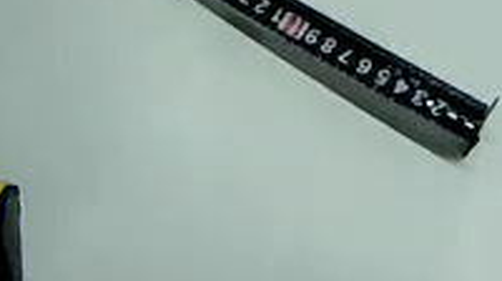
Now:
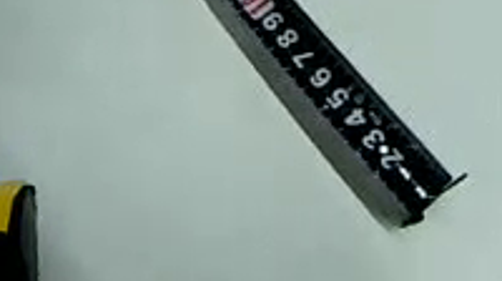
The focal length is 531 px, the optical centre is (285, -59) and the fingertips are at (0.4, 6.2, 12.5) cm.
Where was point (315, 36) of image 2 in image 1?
[349, 36]
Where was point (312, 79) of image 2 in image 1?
[358, 69]
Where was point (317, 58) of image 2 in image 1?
[356, 53]
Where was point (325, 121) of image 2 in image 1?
[380, 97]
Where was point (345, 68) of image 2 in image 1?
[380, 53]
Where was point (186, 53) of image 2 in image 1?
[252, 83]
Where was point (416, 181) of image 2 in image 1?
[462, 118]
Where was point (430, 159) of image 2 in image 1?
[467, 98]
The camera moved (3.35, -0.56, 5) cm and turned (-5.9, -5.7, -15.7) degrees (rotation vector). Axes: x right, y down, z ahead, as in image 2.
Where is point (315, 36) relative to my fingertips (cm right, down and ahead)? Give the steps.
In image 1: (349, 36)
Lens distortion: small
Without the rotation = (349, 36) rotated by (5.9, 5.7, 15.7) degrees = (381, 3)
Parallax in x = 381 - 315 = 66 px
Pixels from centre = 381 - 285 = 96 px
Depth = (focal length * move right - pixels from centre * move ahead) / parallax = (531 * 3.35 - 96 * 5) / 66 = (1778.85 - 480) / 66 = 1298.85 / 66 = 19.7 cm
Right of the camera = (x - centre x) * depth / focal length = (315 - 285) * 19.7 / 531 = 1.1 cm
Down from the camera = (y - centre y) * depth / focal length = (36 - (-59)) * 19.7 / 531 = 3.5 cm
From the fingertips = (right, down, depth) - fingertips = (1.1, 3.5, 19.7) - (0.4, 6.2, 12.5) = (0.7, -2.7, 7.2) cm
Between the fingers? no
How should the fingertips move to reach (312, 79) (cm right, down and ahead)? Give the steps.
In image 1: (358, 69)
Lens distortion: small
Without the rotation = (358, 69) rotated by (5.9, 5.7, 15.7) degrees = (380, 36)
Parallax in x = 380 - 312 = 68 px
Pixels from centre = 380 - 285 = 95 px
Depth = (focal length * move right - pixels from centre * move ahead) / parallax = (531 * 3.35 - 95 * 5) / 68 = (1778.85 - 475) / 68 = 1303.85 / 68 = 19.2 cm
Right of the camera = (x - centre x) * depth / focal length = (312 - 285) * 19.2 / 531 = 1.0 cm
Down from the camera = (y - centre y) * depth / focal length = (79 - (-59)) * 19.2 / 531 = 5.0 cm
From the fingertips = (right, down, depth) - fingertips = (1.0, 5.0, 19.2) - (0.4, 6.2, 12.5) = (0.6, -1.2, 6.7) cm
Between the fingers? no
